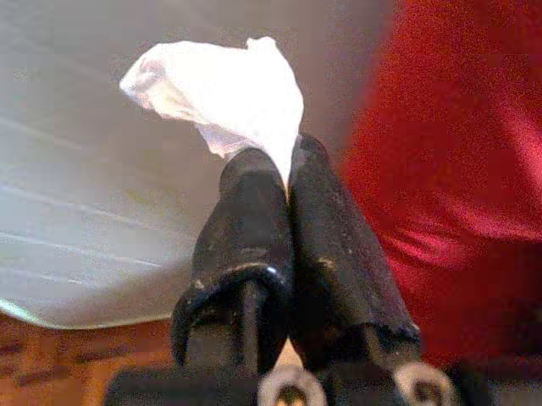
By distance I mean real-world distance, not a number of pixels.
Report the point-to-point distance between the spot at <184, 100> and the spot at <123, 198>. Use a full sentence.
The actual distance between the spot at <184, 100> and the spot at <123, 198> is close to 39cm.
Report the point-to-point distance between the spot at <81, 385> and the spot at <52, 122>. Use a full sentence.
The actual distance between the spot at <81, 385> and the spot at <52, 122> is close to 70cm.
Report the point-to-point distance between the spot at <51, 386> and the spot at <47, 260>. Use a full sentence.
The actual distance between the spot at <51, 386> and the spot at <47, 260> is close to 47cm.
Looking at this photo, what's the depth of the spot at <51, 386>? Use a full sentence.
The spot at <51, 386> appears at a camera distance of 80cm.
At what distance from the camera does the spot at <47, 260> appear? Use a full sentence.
The camera depth at the spot at <47, 260> is 52cm.
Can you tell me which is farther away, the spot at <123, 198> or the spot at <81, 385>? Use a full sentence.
When the spot at <123, 198> and the spot at <81, 385> are compared by camera distance, the farther is the spot at <81, 385>.
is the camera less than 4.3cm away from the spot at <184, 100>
no
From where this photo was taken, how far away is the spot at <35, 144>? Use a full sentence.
In this image, the depth of the spot at <35, 144> is roughly 37cm.
